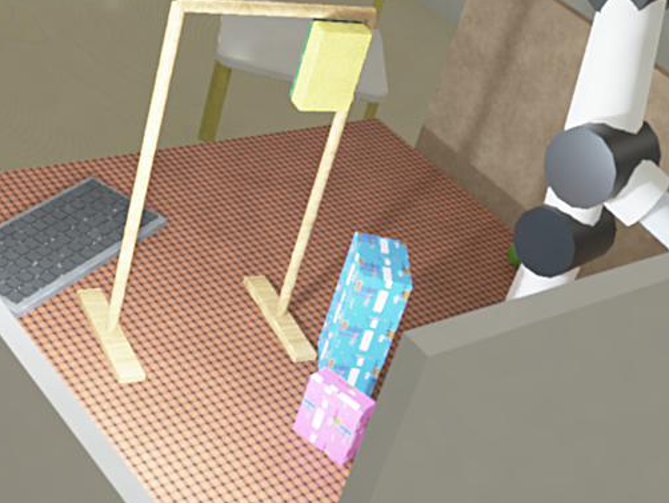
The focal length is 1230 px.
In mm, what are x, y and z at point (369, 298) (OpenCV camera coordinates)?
(40, 53, 1403)

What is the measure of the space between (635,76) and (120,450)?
2.256ft

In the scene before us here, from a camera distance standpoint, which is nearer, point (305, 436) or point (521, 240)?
point (305, 436)

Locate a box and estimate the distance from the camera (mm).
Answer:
[333, 415], 1360 mm

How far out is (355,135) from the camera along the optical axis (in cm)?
203.3

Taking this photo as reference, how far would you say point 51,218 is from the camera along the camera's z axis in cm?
158.6

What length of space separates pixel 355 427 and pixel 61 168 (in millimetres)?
627

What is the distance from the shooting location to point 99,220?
1610 millimetres

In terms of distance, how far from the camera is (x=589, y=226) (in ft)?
4.97

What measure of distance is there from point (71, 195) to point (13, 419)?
2.243ft

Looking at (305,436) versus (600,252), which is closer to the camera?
(305,436)

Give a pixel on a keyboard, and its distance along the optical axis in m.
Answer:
(56, 243), 1.545 m

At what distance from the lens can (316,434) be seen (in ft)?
4.55

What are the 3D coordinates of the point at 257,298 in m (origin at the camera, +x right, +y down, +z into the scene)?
(-0.098, 0.060, 1.578)

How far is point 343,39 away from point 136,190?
0.897 feet

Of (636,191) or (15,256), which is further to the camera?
(15,256)

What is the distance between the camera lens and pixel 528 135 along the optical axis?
2036 mm

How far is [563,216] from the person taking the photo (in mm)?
1493

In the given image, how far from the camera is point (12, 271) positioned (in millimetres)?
1477

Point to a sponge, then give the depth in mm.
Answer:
(329, 64), 1316 mm
